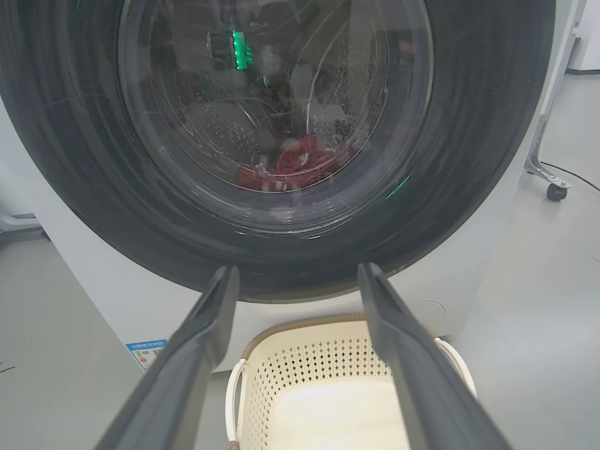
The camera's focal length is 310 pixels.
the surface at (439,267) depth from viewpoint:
390 millimeters.
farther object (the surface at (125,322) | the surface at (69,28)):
The surface at (125,322).
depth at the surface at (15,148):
266 millimeters.
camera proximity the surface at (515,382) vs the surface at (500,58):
The surface at (500,58).
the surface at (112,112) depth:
264 millimeters.
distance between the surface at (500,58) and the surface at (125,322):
507 millimeters.
